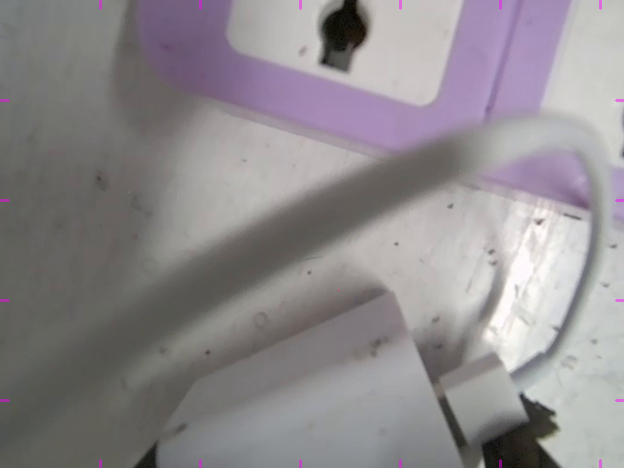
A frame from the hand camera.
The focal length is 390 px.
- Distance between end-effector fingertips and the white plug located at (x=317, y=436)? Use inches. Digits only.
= 1.2
